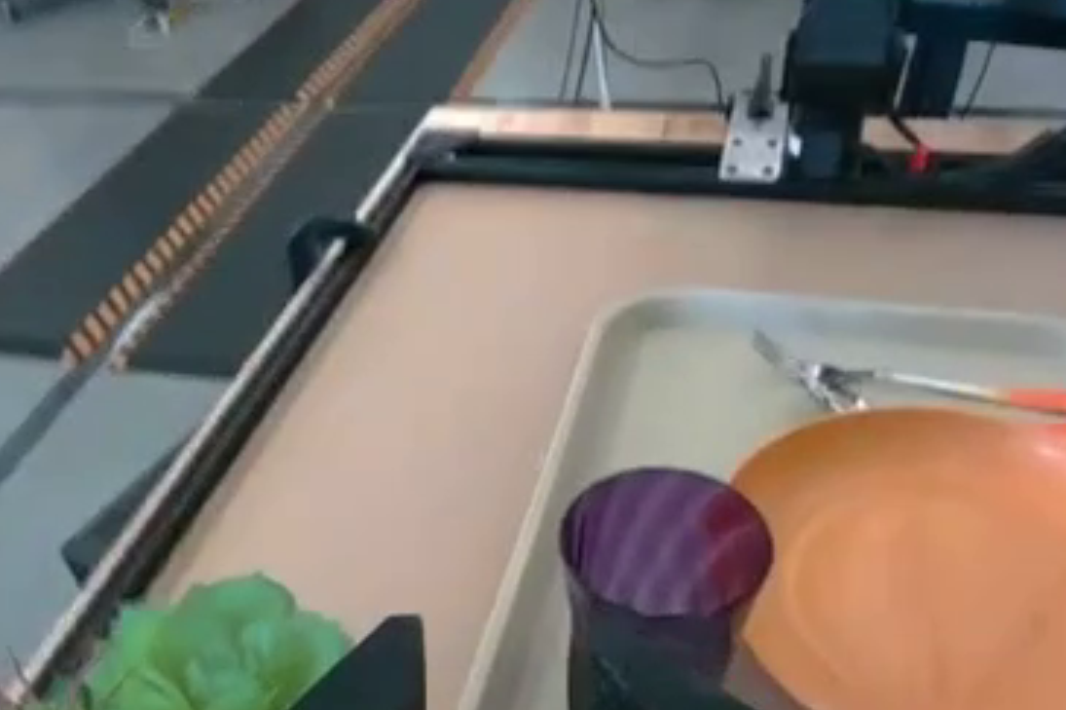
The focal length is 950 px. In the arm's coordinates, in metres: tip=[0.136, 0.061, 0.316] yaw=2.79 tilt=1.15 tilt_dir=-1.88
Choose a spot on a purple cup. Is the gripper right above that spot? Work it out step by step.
Purple cup: at (667, 541)
Spot straight below the gripper: below the image
Error right in the image ≈ 0.078 m
Error up in the image ≈ 0.223 m
Image right, in the arm's axes = (cos(yaw), sin(yaw)) = (cos(2.79), sin(2.79)) = (-0.939, 0.344)
Image up, in the arm's axes = (-sin(yaw), cos(yaw)) = (-0.344, -0.939)
Move = error right × image right + error up × image up = 0.078 × (-0.939, 0.344) + 0.223 × (-0.344, -0.939) = (-0.150, -0.183) m
Goal = tip + move = (0.136, 0.061) + (-0.150, -0.183) = (-0.014, -0.122) m
Distance to move = √((-0.150)² + (-0.183)²) = 0.237 m
Lined up (within 0.02 m)? 0.237 ≥ 0.02, so no
